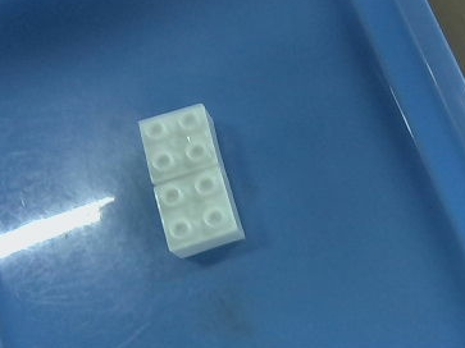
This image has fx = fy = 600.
The real width of the white block located at [186, 169] is roughly 0.032 m.
Based on the photo, the length of the white block located at [186, 169] is estimated at 0.066 m.
